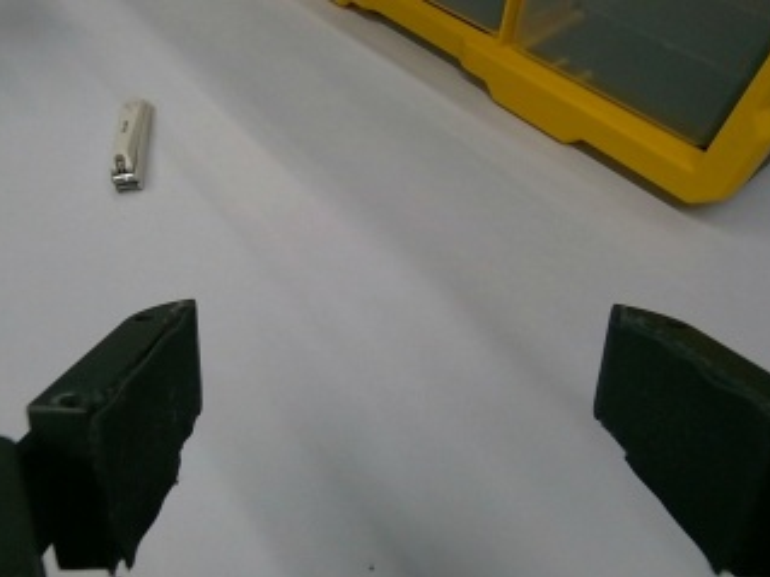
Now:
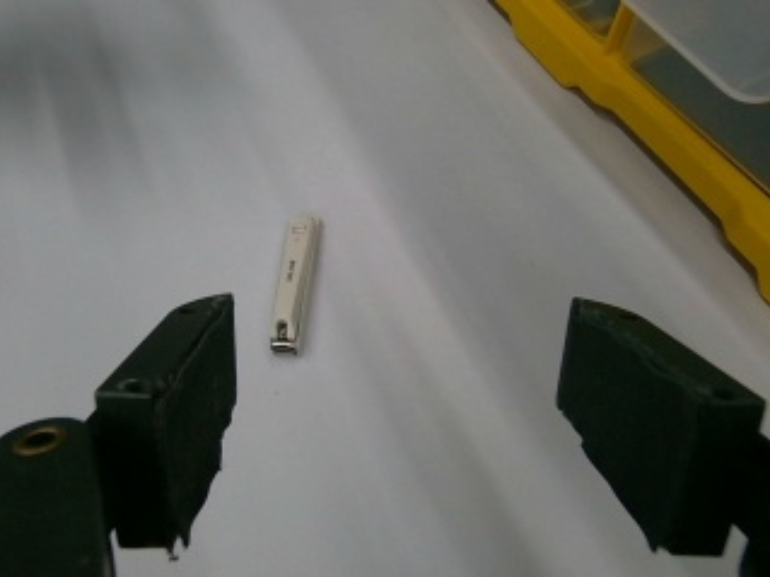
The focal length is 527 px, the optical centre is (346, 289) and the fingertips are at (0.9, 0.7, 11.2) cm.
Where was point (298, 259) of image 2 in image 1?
[131, 120]
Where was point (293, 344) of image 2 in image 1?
[131, 174]
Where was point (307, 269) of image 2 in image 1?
[141, 129]
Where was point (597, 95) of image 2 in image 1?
[365, 3]
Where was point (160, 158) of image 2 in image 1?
[1, 85]
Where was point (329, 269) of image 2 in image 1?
[163, 134]
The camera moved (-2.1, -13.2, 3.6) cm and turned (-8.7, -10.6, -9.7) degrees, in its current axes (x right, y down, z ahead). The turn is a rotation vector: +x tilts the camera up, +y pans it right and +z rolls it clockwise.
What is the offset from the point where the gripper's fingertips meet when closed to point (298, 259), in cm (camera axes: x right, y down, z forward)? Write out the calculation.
Same point in image 1: (131, 120)
Lens distortion: small
Without the rotation = (131, 120) rotated by (8.7, 10.6, 9.7) degrees = (265, 11)
Parallax in y = 11 - 259 = -248 px
Pixels from centre = 11 - 289 = -278 px
Depth = (focal length * move down - pixels from centre * move ahead) / parallax = (527 * (-13.2) - (-278) * 3.6) / (-248) = (-6956.4 - (-1000.8)) / (-248) = -5955.6 / (-248) = 24.0 cm
Right of the camera = (x - centre x) * depth / focal length = (298 - 346) * 24.0 / 527 = -2.2 cm
Down from the camera = (y - centre y) * depth / focal length = (259 - 289) * 24.0 / 527 = -1.4 cm
Offset = (right, down, depth) - fingertips = (-2.2, -1.4, 24.0) - (0.9, 0.7, 11.2) = (-3.1, -2.1, 12.8) cm
Between the fingers? no
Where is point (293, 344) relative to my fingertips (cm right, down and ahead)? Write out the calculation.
Same point in image 1: (131, 174)
Lens distortion: small
Without the rotation = (131, 174) rotated by (8.7, 10.6, 9.7) degrees = (259, 68)
Parallax in y = 68 - 344 = -276 px
Pixels from centre = 68 - 289 = -221 px
Depth = (focal length * move down - pixels from centre * move ahead) / parallax = (527 * (-13.2) - (-221) * 3.6) / (-276) = (-6956.4 - (-795.6)) / (-276) = -6160.8 / (-276) = 22.3 cm
Right of the camera = (x - centre x) * depth / focal length = (293 - 346) * 22.3 / 527 = -2.2 cm
Down from the camera = (y - centre y) * depth / focal length = (344 - 289) * 22.3 / 527 = 2.3 cm
Offset = (right, down, depth) - fingertips = (-2.2, 2.3, 22.3) - (0.9, 0.7, 11.2) = (-3.1, 1.6, 11.1) cm
Between the fingers? no
